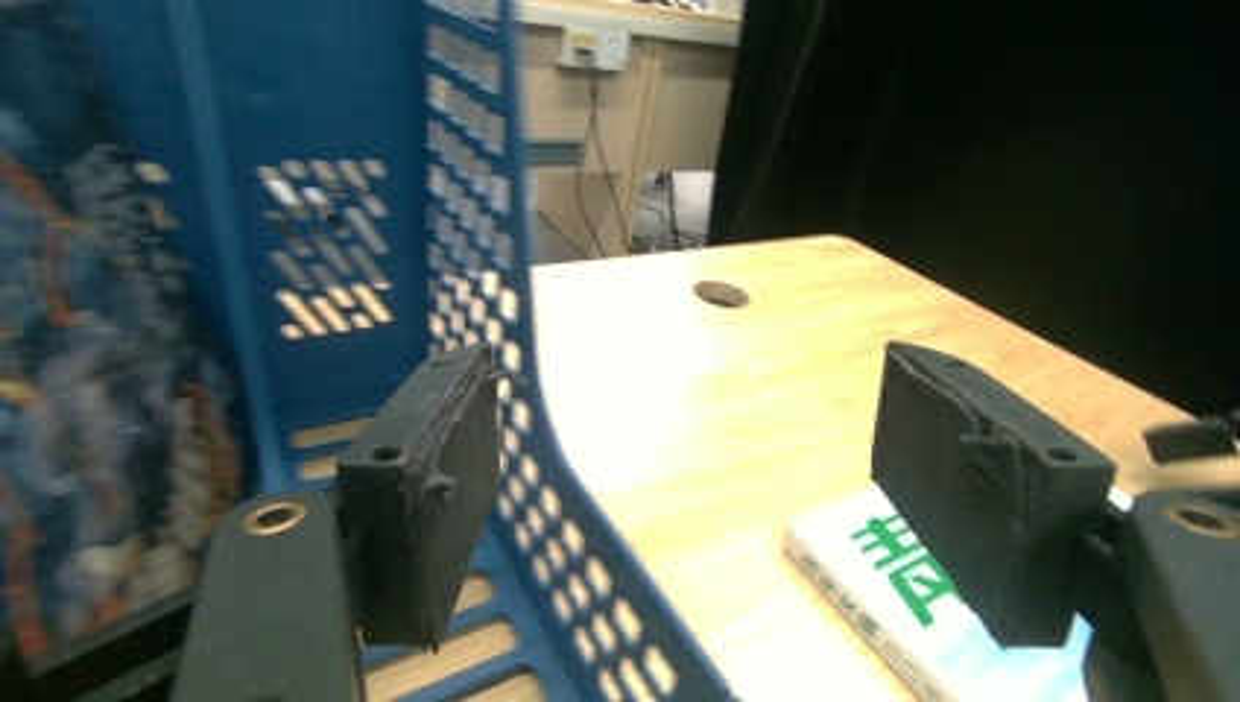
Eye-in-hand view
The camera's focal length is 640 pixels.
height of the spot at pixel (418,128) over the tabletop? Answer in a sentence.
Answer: Measured up from the tabletop, the spot at pixel (418,128) is at 154 mm.
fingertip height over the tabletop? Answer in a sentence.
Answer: The fingertips are 168 mm off the tabletop.
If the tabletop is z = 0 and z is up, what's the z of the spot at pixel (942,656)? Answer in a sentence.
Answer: Relative to the tabletop, the height of the spot at pixel (942,656) is 18 mm.
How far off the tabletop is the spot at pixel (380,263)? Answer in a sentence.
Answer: Relative to the tabletop, the height of the spot at pixel (380,263) is 88 mm.
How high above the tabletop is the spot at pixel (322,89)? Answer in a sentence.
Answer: Measured up from the tabletop, the spot at pixel (322,89) is at 168 mm.
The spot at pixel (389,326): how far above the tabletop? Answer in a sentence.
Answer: Measured up from the tabletop, the spot at pixel (389,326) is at 53 mm.
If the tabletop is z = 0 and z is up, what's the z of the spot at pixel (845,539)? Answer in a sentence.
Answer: Measured up from the tabletop, the spot at pixel (845,539) is at 19 mm.
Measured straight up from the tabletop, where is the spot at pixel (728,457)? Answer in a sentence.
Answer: Measured up from the tabletop, the spot at pixel (728,457) is at 0 mm.
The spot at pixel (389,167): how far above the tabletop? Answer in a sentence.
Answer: Relative to the tabletop, the height of the spot at pixel (389,167) is 136 mm.
